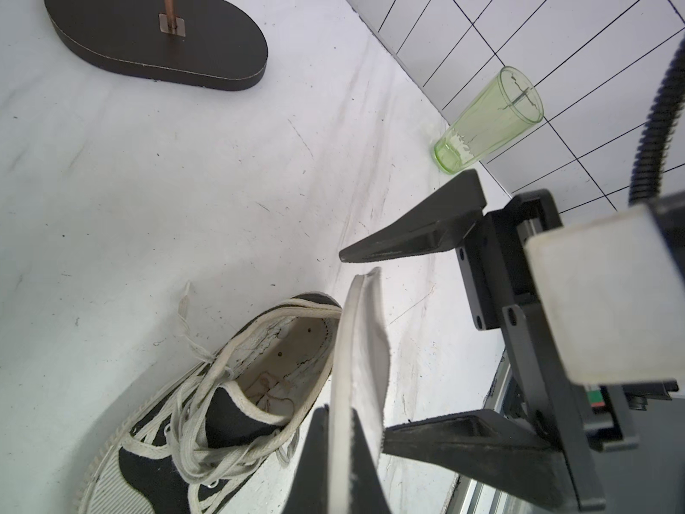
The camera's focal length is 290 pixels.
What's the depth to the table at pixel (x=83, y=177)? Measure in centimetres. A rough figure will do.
25 cm
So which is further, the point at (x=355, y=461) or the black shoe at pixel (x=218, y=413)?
the black shoe at pixel (x=218, y=413)
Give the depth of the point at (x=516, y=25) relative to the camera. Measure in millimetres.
450 mm
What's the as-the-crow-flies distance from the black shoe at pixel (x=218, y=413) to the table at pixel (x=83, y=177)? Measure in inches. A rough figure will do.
9 in
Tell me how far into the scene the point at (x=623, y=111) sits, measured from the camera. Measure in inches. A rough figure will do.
17 in
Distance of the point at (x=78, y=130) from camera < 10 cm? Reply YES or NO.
NO
